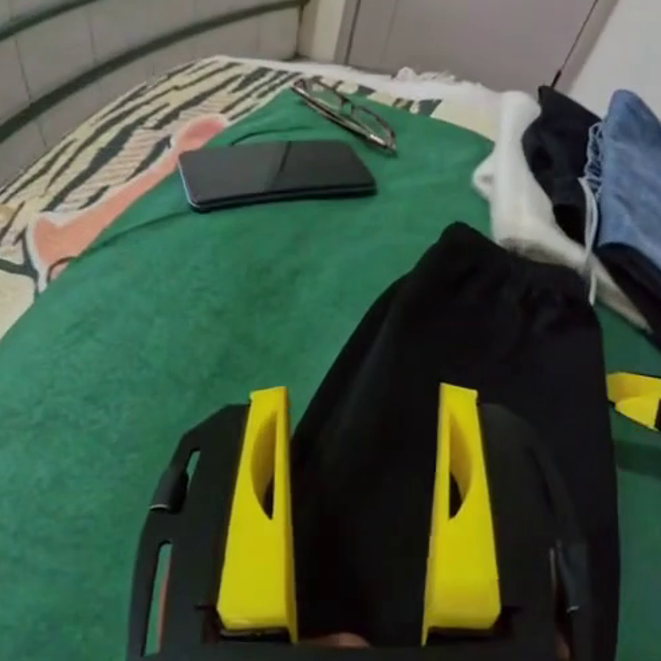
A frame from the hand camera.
In terms of depth, which comes first from the camera: the spot at pixel (38,449) or the spot at pixel (157,153)? Return JSON.
=> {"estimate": "spot at pixel (38,449)"}
please estimate depth for the spot at pixel (145,437)
Use cm. Return JSON.
=> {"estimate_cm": 17.9}
Estimate depth: the spot at pixel (215,597). Use cm. Return JSON.
=> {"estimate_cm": 5.8}
